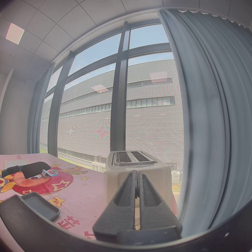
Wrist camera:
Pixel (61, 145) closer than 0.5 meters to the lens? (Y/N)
N
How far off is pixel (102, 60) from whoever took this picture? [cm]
94.1 centimeters
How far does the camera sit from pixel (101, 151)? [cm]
85.7 centimeters
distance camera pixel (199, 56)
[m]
0.343 meters
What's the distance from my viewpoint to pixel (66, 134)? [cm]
115.8 centimeters
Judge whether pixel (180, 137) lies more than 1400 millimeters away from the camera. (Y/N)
N
